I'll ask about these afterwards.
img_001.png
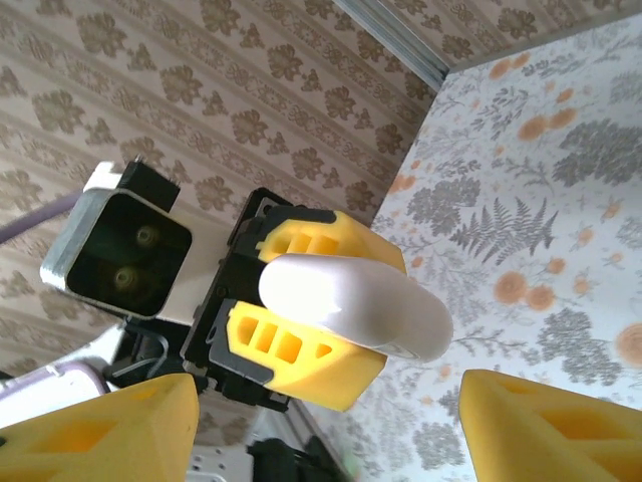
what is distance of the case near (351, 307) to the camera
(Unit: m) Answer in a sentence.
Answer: The case near (351, 307) appears at a camera distance of 0.095 m.
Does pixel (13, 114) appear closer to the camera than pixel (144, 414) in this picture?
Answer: No.
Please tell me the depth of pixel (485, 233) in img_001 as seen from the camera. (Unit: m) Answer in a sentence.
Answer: Seen from the camera, pixel (485, 233) in img_001 lies at a depth of 0.535 m.
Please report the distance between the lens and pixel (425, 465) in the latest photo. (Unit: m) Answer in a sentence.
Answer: From where the picture was taken, pixel (425, 465) in the latest photo is about 0.454 m away.
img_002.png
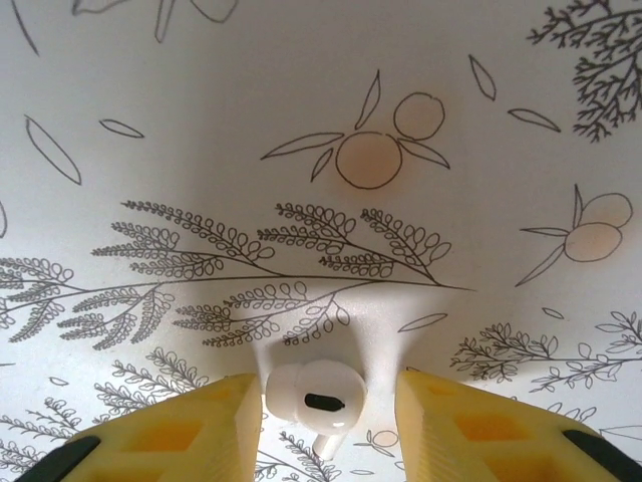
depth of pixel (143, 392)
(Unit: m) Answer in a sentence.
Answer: The distance between the lens and pixel (143, 392) is 0.097 m.
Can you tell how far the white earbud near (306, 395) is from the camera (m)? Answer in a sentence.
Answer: From the viewpoint of this photo, the white earbud near (306, 395) is 0.084 m away.
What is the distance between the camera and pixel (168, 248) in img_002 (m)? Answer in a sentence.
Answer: The camera's distance to pixel (168, 248) in img_002 comes out to 0.078 m.
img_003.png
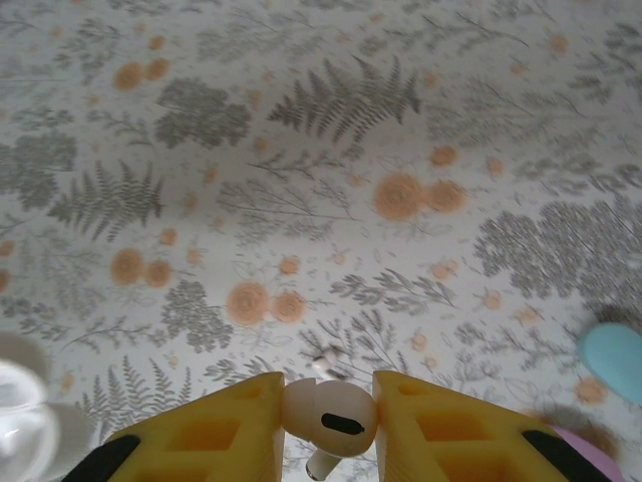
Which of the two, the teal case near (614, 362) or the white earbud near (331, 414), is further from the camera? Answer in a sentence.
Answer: For the teal case near (614, 362) versus the white earbud near (331, 414), the deeper object is the teal case.
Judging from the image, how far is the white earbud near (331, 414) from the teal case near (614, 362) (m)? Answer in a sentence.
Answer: As the crow flies, the white earbud near (331, 414) to the teal case near (614, 362) is 0.278 m.
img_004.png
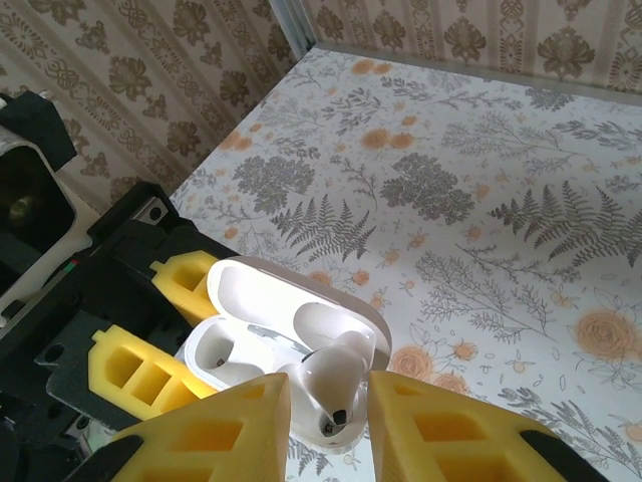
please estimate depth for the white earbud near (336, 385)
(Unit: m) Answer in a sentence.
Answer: Relative to the camera, the white earbud near (336, 385) sits at a depth of 0.097 m.
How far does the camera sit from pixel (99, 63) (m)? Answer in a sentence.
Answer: The image puts pixel (99, 63) at a depth of 0.593 m.
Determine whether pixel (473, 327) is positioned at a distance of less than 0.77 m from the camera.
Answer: Yes.
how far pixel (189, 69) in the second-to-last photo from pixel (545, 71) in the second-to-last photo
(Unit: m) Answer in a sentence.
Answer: Taking depth into account, pixel (189, 69) in the second-to-last photo and pixel (545, 71) in the second-to-last photo are 0.377 m apart.
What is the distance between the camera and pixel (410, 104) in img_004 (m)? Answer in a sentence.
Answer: Measured from the camera, pixel (410, 104) in img_004 is 0.581 m away.
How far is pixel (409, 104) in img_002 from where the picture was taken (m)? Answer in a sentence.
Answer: The camera's distance to pixel (409, 104) in img_002 comes out to 0.065 m.
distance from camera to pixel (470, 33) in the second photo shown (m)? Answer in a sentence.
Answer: Pixel (470, 33) in the second photo shown sits 0.060 m from the camera.
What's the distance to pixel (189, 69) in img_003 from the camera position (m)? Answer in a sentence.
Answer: The camera is separated from pixel (189, 69) in img_003 by 0.457 m.
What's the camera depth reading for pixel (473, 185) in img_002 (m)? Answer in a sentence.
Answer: The camera sees pixel (473, 185) in img_002 at a depth of 0.071 m.
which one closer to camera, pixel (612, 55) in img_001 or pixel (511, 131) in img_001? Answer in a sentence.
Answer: Of pixel (612, 55) in img_001 and pixel (511, 131) in img_001, the one in front from the camera's view is pixel (612, 55) in img_001.
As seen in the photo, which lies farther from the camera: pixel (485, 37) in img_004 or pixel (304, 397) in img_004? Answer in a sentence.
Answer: Out of pixel (485, 37) in img_004 and pixel (304, 397) in img_004, the one further from the camera is pixel (485, 37) in img_004.
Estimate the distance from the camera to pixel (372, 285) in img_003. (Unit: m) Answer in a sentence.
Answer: The camera is separated from pixel (372, 285) in img_003 by 0.349 m.
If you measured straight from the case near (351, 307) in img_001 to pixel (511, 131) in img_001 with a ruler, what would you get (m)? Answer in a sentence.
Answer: distance from the case near (351, 307) in img_001 to pixel (511, 131) in img_001 is roughly 0.582 m
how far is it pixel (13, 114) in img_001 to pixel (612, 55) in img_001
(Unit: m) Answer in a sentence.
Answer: The estimated distance from pixel (612, 55) in img_001 to pixel (13, 114) in img_001 is 0.849 m.
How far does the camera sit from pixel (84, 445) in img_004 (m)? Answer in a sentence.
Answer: Pixel (84, 445) in img_004 has a depth from the camera of 0.475 m.
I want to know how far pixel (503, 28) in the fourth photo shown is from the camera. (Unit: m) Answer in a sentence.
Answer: Judging by eye, pixel (503, 28) in the fourth photo shown is 0.524 m from the camera.
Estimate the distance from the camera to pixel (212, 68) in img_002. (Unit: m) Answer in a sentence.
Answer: Seen from the camera, pixel (212, 68) in img_002 lies at a depth of 0.062 m.
